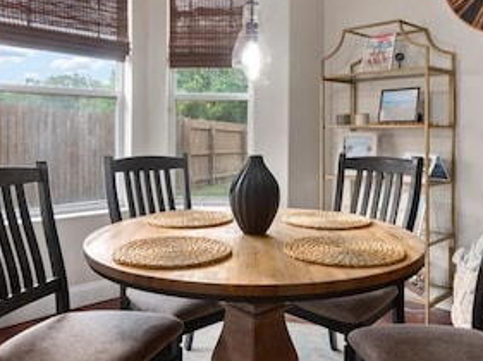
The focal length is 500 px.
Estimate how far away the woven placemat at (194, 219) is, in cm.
198.0
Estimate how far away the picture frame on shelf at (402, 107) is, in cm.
328.5
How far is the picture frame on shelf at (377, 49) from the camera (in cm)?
330.5
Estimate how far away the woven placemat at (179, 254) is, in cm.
146.2
